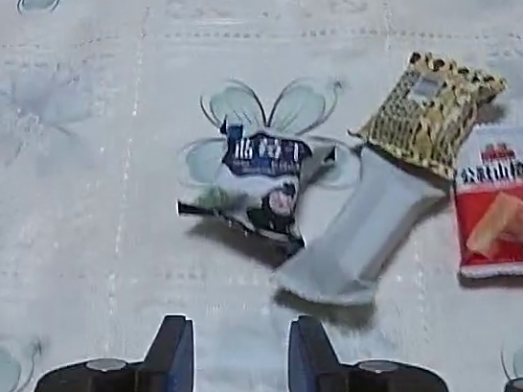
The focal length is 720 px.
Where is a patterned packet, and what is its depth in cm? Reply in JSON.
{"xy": [432, 111], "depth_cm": 30.7}
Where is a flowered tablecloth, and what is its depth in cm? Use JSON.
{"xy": [7, 195], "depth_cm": 32.0}
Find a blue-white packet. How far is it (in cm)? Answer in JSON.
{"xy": [259, 184], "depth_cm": 28.8}
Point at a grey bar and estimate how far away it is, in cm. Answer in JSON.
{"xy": [354, 236], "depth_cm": 27.8}
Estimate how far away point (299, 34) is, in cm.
36.6
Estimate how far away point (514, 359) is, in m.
0.27
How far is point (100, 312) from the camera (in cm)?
28.6
